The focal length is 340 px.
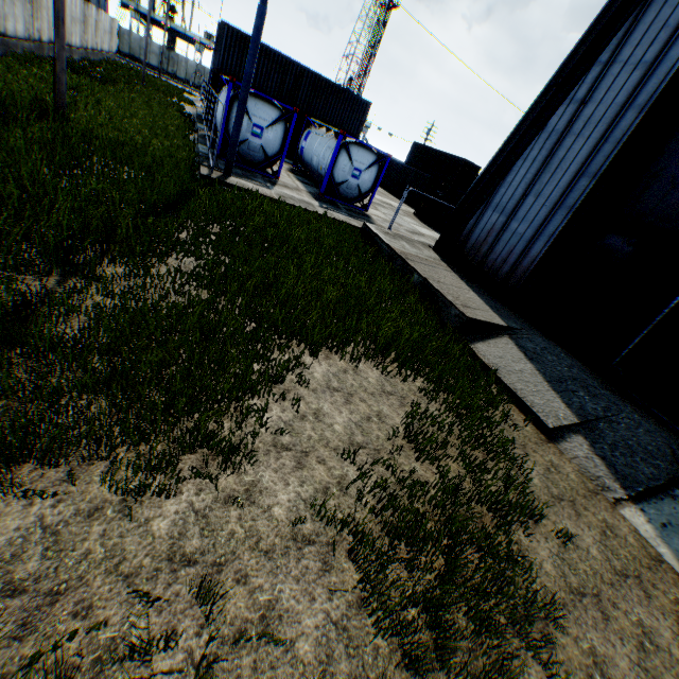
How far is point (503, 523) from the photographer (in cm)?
392

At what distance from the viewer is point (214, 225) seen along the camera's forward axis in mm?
8617

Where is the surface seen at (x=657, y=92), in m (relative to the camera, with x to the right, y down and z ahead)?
(7.80, -6.06, 8.34)

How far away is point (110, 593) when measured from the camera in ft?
7.45

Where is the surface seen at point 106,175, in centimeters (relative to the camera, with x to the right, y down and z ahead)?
(-548, -385, 798)

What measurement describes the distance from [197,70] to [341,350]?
65.7 metres

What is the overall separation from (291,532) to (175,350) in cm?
248

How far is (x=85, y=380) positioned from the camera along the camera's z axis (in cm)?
326

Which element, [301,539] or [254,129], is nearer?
[301,539]

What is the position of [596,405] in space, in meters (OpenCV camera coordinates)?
(5.34, 1.38, 7.05)

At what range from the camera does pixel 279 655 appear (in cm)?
234

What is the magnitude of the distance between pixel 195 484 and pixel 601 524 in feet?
18.0

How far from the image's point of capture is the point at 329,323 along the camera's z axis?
5996mm

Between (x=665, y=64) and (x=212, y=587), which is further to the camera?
(x=665, y=64)

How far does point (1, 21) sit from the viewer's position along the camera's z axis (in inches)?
576

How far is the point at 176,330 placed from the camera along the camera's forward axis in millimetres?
4469

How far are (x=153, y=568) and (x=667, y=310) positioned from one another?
10.2m

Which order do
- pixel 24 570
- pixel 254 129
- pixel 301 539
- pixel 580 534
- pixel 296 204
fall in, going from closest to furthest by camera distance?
pixel 24 570
pixel 301 539
pixel 580 534
pixel 296 204
pixel 254 129

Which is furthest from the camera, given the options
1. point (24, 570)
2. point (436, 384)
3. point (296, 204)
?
point (296, 204)

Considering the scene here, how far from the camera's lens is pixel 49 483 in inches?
104

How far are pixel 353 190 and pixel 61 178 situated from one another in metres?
13.4

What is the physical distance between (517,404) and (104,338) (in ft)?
23.3

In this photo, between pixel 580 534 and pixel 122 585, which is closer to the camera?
pixel 122 585
